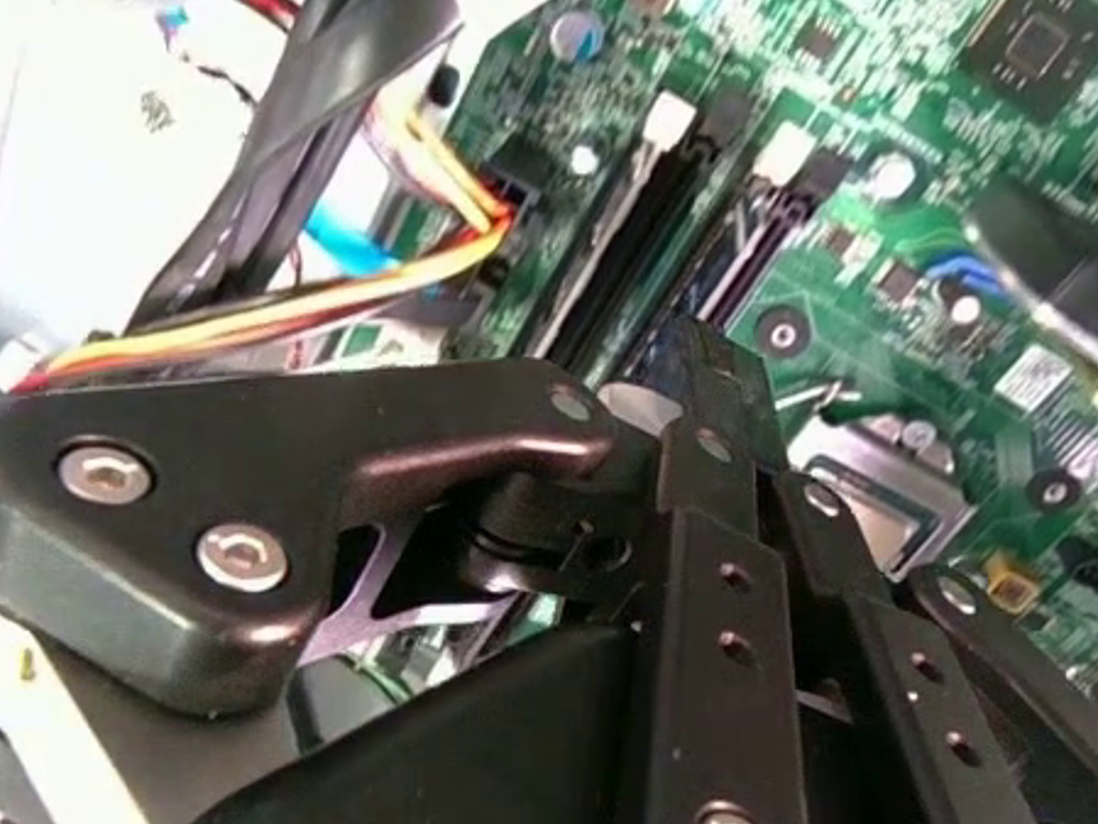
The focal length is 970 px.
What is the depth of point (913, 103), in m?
0.18
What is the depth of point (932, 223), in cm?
19.2
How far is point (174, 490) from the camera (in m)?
0.08
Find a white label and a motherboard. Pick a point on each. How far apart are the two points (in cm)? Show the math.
White label: pixel (1040, 370), depth ≈ 20.7 cm
Motherboard: pixel (1030, 155), depth ≈ 18.4 cm
Gap in the image plane ≈ 4.1 cm
Depth gap = 20.7 - 18.4 = 2.3 cm
Straight-line distance = √(gap in the image plane² + depth gap²) = √(4.1² + 2.3²) = 4.7 cm
